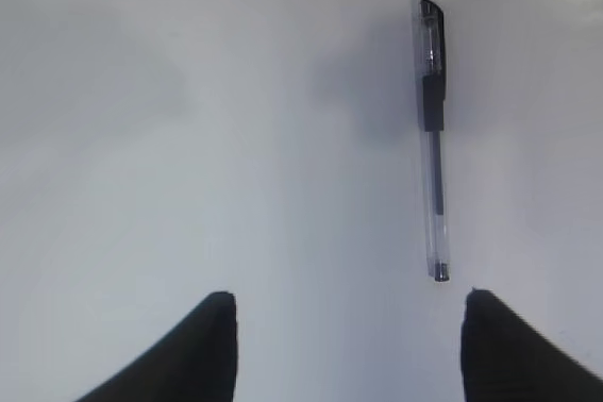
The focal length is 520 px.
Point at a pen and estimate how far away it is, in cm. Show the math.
Pixel: (433, 83)
Edge pixels: (432, 1), (438, 282)
Size in pixels = √((438 - 432)² + (282 - 1)²) = 281 px
Real size ≈ 15.1 cm
Depth = focal length · real size / size in pixels = 520 · 15.1 / 281 = 27.9 cm
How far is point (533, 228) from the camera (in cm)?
30.2
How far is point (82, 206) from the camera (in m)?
0.261
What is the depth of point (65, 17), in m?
0.252
